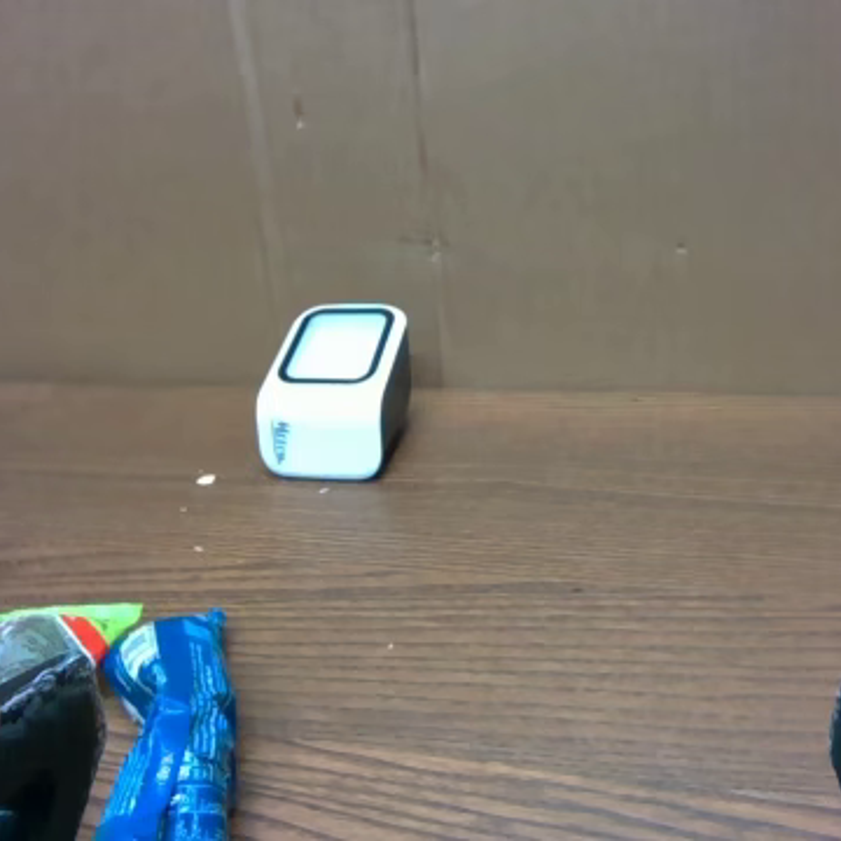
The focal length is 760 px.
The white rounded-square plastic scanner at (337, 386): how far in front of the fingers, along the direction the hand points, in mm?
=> About 406 mm.
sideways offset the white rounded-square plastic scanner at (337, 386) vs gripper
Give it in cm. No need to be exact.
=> About 9 cm left, I think.
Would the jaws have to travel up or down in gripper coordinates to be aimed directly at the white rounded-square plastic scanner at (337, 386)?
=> Move the gripper down.
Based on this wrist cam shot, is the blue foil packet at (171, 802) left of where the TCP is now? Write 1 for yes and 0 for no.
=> 1
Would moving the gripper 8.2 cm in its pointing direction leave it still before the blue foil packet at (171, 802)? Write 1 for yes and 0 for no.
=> 1
